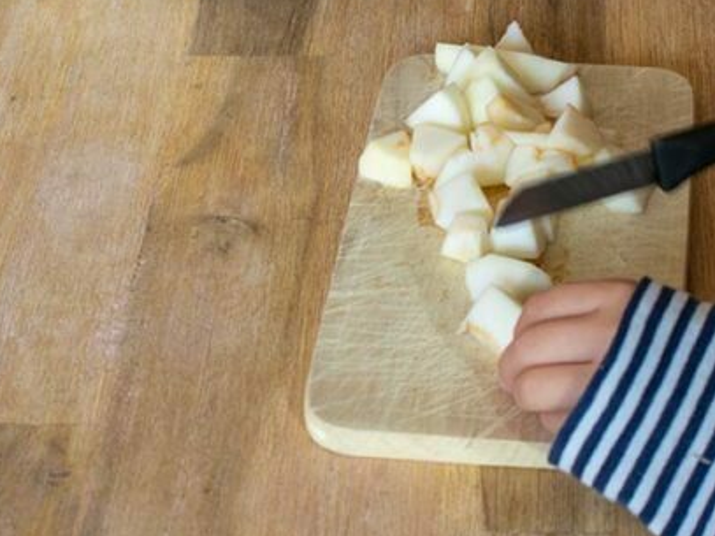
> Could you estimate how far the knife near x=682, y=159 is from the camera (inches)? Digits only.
35.7
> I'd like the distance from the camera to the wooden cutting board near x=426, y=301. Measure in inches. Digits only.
37.1
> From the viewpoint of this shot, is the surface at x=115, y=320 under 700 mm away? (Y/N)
N.
